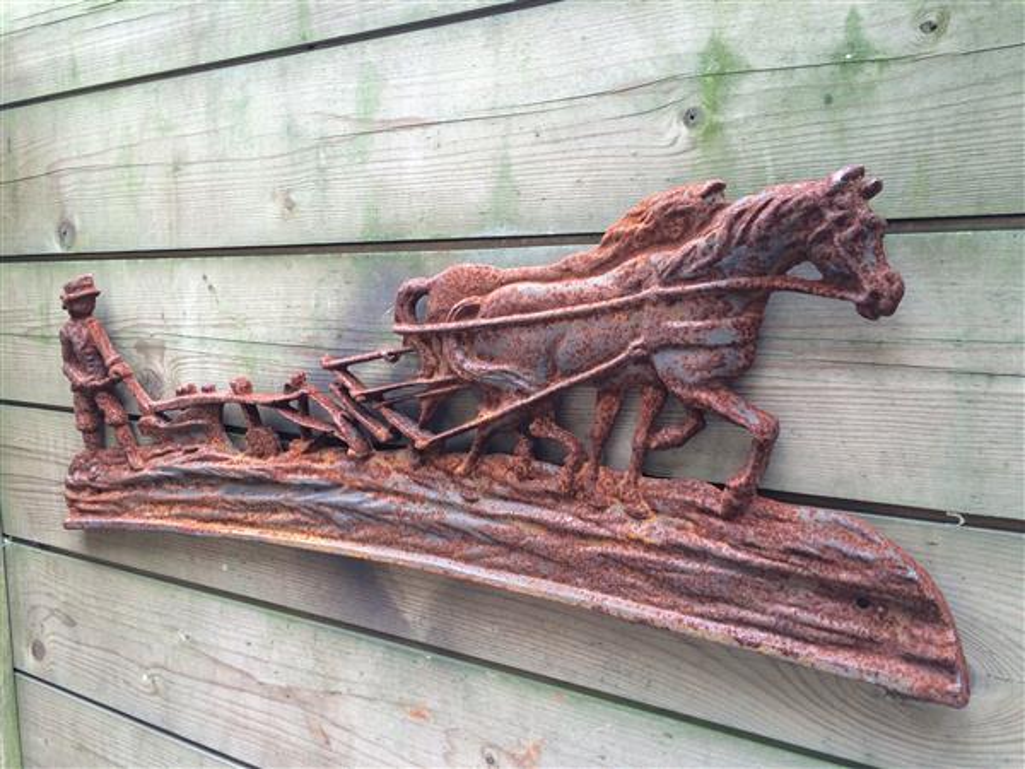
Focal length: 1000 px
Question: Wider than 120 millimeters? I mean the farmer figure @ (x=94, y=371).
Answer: no

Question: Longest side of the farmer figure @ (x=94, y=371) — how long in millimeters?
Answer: 163 millimeters

